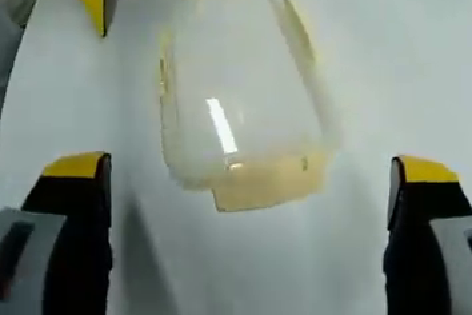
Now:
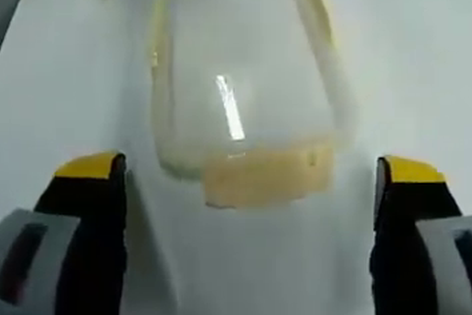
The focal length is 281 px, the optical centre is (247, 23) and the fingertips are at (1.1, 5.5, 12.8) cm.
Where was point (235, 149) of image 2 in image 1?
[236, 159]
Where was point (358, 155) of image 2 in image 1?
[347, 159]
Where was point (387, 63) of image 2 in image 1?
[368, 75]
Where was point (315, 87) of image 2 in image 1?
[302, 101]
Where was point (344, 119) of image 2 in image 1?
[332, 127]
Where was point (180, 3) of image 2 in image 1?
[178, 37]
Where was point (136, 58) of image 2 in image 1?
[139, 88]
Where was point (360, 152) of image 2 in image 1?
[350, 156]
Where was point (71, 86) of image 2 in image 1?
[80, 118]
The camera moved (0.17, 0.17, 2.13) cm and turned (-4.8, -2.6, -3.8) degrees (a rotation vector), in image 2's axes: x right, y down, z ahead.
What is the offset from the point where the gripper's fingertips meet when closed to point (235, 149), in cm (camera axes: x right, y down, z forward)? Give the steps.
In image 1: (236, 159)
Lens distortion: too large to triangulate
Estimated depth ≈ 13.5 cm
Right of the camera ≈ -0.6 cm
Down from the camera ≈ 6.6 cm
Offset = (right, down, depth) - fingertips = (-0.6, 6.6, 13.5) - (1.1, 5.5, 12.8) = (-1.7, 1.1, 0.7) cm
Is that point where the fingertips would close? maybe
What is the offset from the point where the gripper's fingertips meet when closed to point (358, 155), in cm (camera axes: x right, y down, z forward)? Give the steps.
In image 1: (347, 159)
Lens distortion: too large to triangulate
Estimated depth ≈ 13.4 cm
Right of the camera ≈ 6.1 cm
Down from the camera ≈ 7.3 cm
Offset = (right, down, depth) - fingertips = (6.1, 7.3, 13.4) - (1.1, 5.5, 12.8) = (5.0, 1.8, 0.6) cm
Is that point where the fingertips would close? maybe
